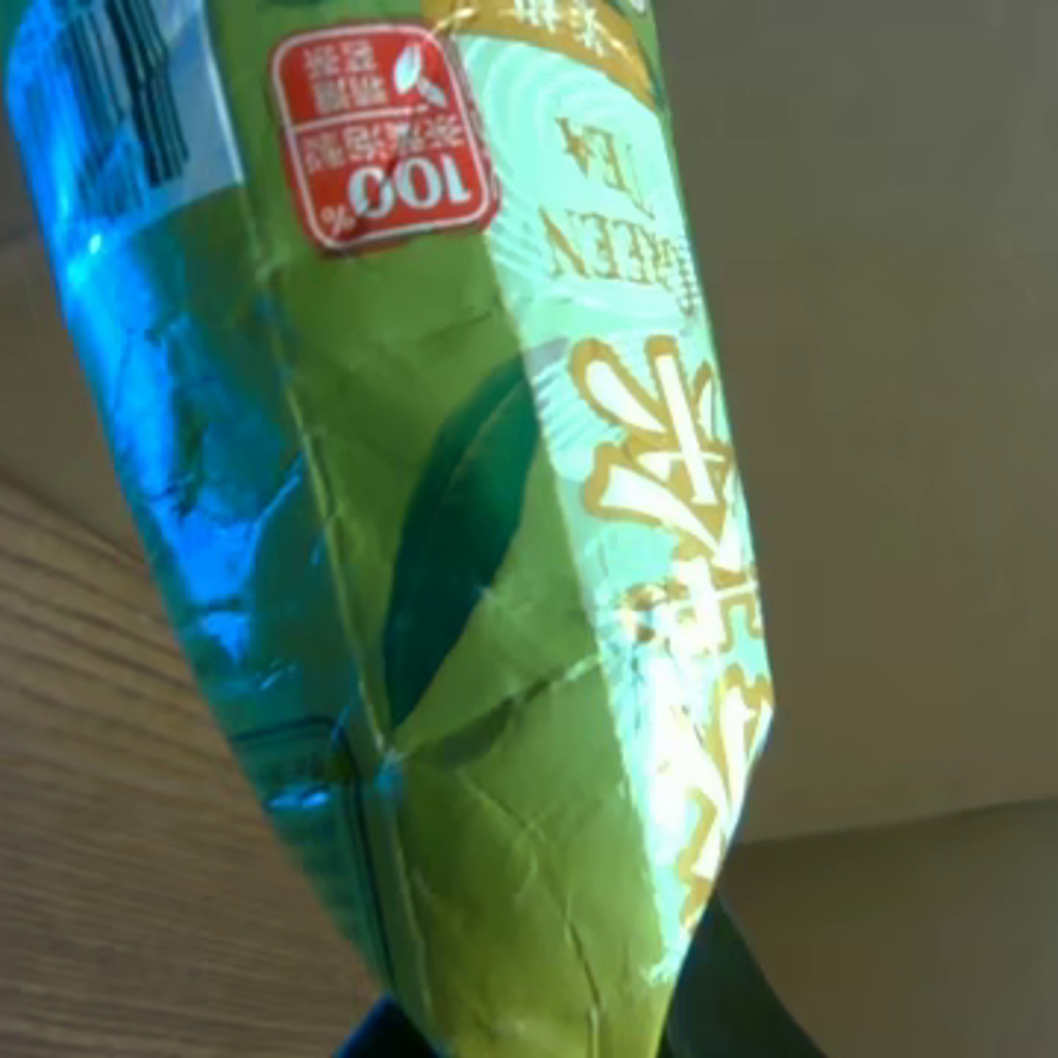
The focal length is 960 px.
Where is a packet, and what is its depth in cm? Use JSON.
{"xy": [354, 180], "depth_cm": 6.7}
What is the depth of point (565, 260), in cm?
7.1
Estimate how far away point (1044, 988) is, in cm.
67.9
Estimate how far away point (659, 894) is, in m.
0.064
